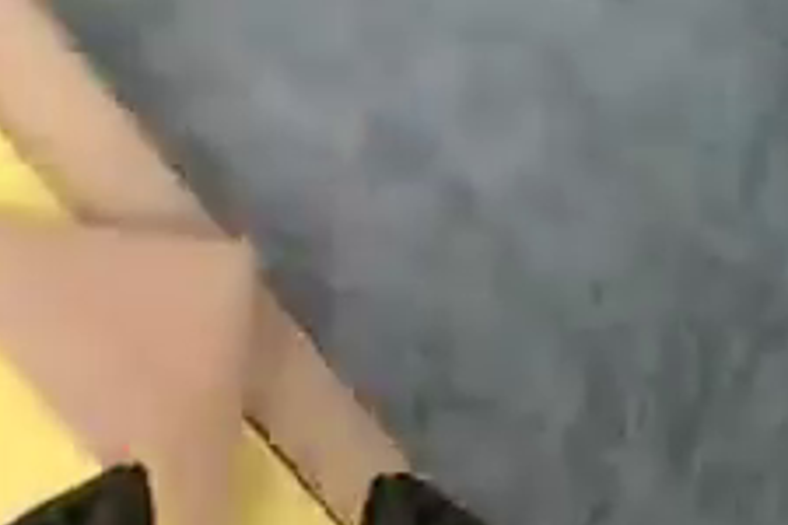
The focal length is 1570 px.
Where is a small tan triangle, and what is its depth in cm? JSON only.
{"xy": [127, 330], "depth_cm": 16.3}
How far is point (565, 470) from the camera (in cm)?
18.6
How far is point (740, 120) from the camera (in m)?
0.187
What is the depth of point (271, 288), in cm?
17.9
